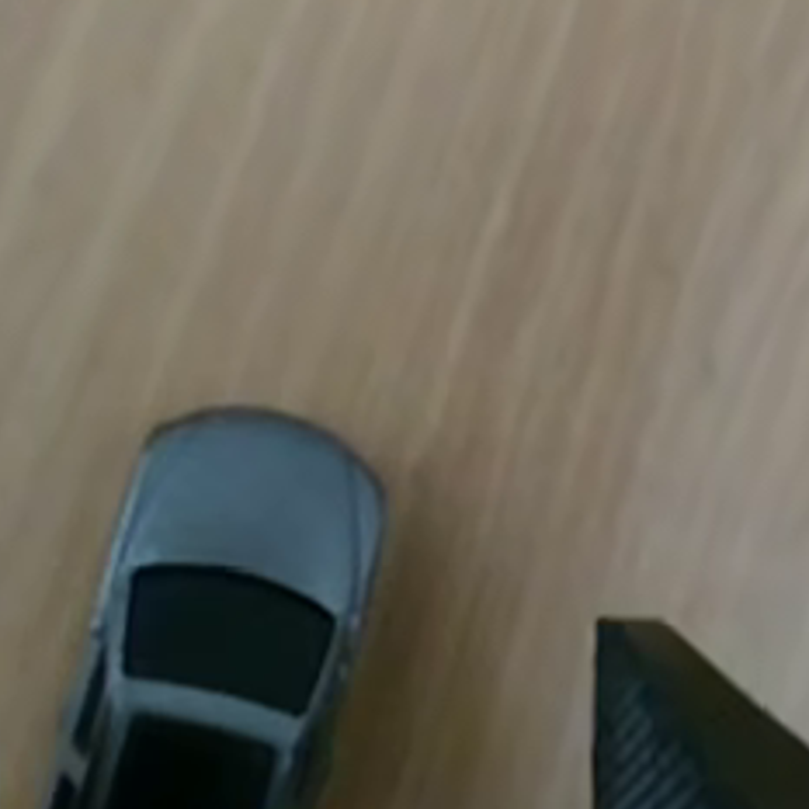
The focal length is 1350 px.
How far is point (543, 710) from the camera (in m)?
0.148
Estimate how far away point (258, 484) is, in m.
0.133
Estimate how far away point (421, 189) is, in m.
0.157
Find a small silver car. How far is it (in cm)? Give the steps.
Pixel: (192, 793)
Opposite edges: (66, 733), (319, 796)
Size in pixels = √((319 − 66)² + (796 − 733)²) = 261 px
True size ≈ 2.4 cm
Depth = focal length × true size / size in pixels = 1350 × 2.4 / 261 = 12.4 cm
